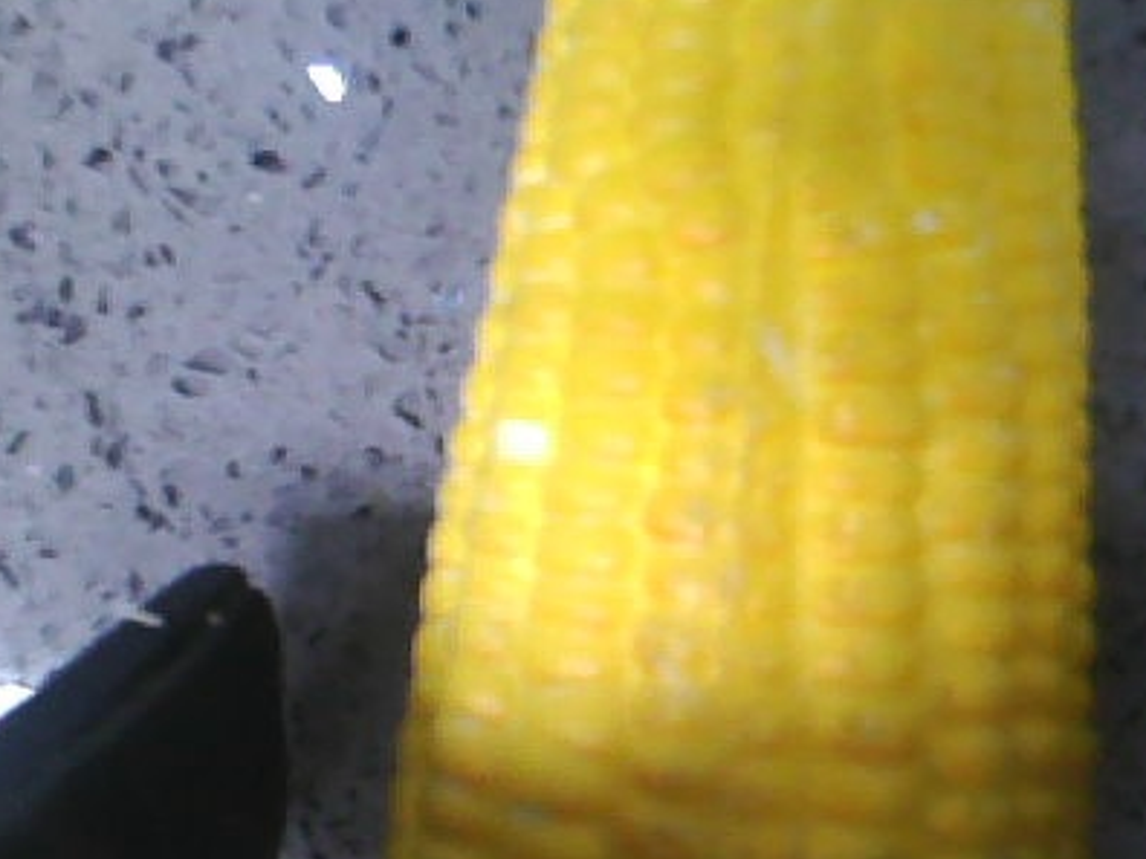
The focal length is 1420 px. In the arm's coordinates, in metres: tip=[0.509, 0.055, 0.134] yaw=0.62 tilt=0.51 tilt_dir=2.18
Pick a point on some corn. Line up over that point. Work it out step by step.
Corn: pixel (748, 730)
Spot straight below the gripper: (753, 660)
Offset right in the image ~ -0.001 m
Offset up in the image ~ -0.002 m
Image right, in the arm's axes = (cos(yaw), sin(yaw)) = (cos(0.62), sin(0.62)) = (0.814, 0.581)
Image up, in the arm's axes = (-sin(yaw), cos(yaw)) = (-0.581, 0.814)
Move = offset right * image right + offset up * image up = -0.001 * (0.814, 0.581) + (-0.002) * (-0.581, 0.814) = (0.000, -0.002) m
Target = tip + move = (0.509, 0.055) + (0.000, -0.002) = (0.509, 0.053) m
Length of the move = sqrt(0.000**2 + (-0.002)**2) = 0.002 m
Already lined up (within 0.02 m)? 0.002 < 0.02, so yes
